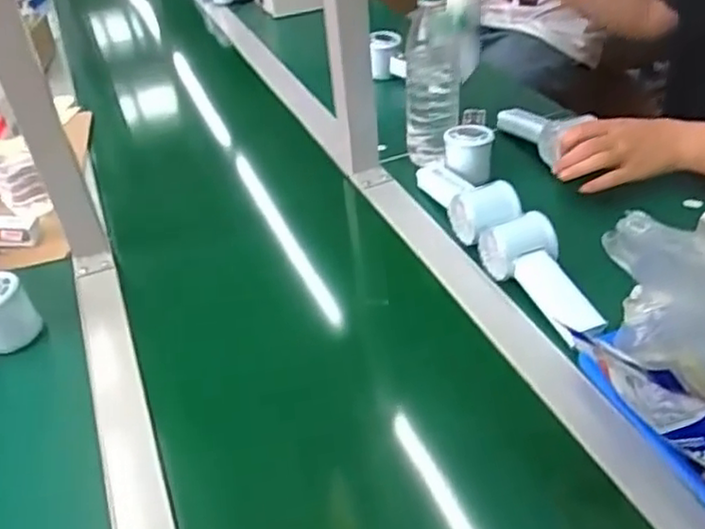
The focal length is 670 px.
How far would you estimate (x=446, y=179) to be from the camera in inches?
30.43

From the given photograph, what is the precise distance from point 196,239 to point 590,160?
1555mm

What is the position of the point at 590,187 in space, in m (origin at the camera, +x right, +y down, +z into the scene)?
(0.265, -0.086, 0.751)

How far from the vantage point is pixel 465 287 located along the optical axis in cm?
67.8

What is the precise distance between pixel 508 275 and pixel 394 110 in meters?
0.527

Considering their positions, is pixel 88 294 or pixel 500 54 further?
pixel 500 54

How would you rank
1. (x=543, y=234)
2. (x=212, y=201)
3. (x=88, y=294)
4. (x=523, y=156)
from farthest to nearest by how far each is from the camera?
(x=212, y=201), (x=523, y=156), (x=88, y=294), (x=543, y=234)

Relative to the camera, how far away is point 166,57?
2.721 m

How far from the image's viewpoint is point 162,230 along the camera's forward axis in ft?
7.091

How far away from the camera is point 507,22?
1.490m

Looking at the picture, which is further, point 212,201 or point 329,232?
point 212,201

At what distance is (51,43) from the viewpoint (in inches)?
49.18

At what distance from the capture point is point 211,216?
2.077 m

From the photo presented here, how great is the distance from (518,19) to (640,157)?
881 mm

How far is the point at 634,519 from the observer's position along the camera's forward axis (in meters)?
0.522

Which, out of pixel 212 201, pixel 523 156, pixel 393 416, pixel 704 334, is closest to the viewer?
pixel 704 334

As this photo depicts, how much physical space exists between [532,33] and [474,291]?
3.410ft

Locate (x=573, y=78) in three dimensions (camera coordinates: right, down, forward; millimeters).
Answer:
(512, -431, 1564)

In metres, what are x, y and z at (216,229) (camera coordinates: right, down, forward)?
(-0.416, -0.109, 2.069)

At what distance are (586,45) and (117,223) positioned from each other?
4.927ft

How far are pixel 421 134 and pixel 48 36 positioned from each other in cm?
79.3

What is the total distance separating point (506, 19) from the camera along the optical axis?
1.489 meters

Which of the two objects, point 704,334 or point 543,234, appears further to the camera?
point 543,234
